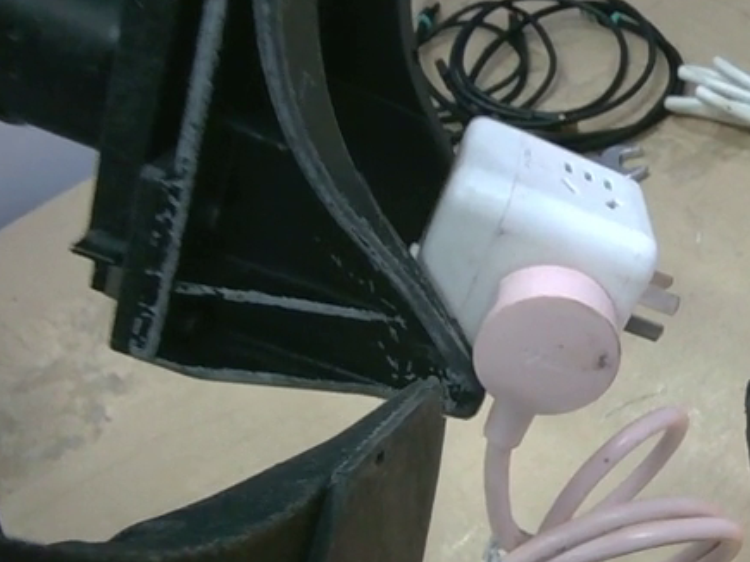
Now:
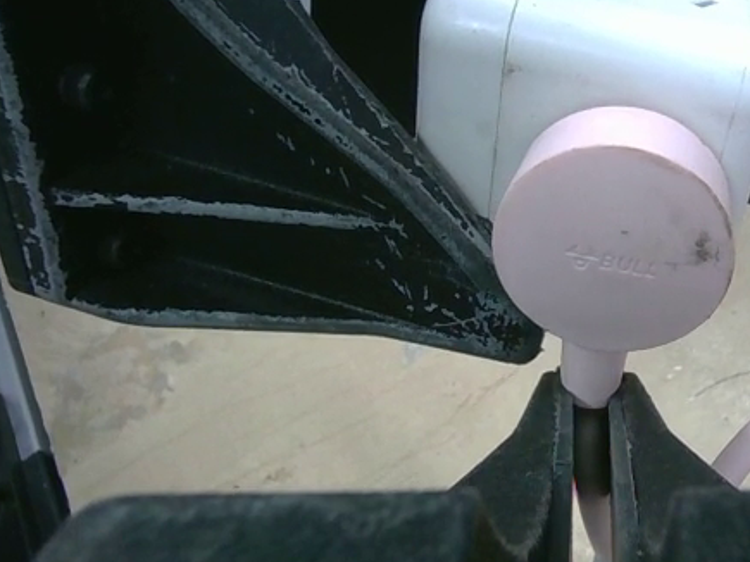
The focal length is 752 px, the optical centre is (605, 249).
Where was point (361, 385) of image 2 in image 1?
[298, 412]
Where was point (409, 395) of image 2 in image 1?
[345, 420]
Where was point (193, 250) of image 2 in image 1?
moved
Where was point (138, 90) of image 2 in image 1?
moved
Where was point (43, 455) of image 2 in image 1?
out of view
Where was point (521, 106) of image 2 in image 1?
moved
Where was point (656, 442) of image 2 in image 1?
on the gripper
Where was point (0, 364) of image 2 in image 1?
out of view
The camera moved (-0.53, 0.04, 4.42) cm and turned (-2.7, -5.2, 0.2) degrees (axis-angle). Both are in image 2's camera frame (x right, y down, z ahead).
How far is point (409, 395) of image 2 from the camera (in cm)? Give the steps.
Match in image 1: (345, 420)
Lens distortion: small
Corrected for the turn = (345, 420) rotated by (2.7, 5.2, -0.2) degrees = (422, 380)
Parallax in y = 380 - 395 = -15 px
Pixels from centre = 380 - 249 = 131 px
Depth = (focal length * move down - pixels from centre * move ahead) / parallax = (752 * 0.04 - 131 * 4.42) / (-15) = (30.08 - 579.02) / (-15) = -548.94 / (-15) = 36.6 cm
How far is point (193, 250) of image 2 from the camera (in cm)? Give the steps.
Match in image 1: it moved, so can't triangulate
Depth by eye: about 12.7 cm
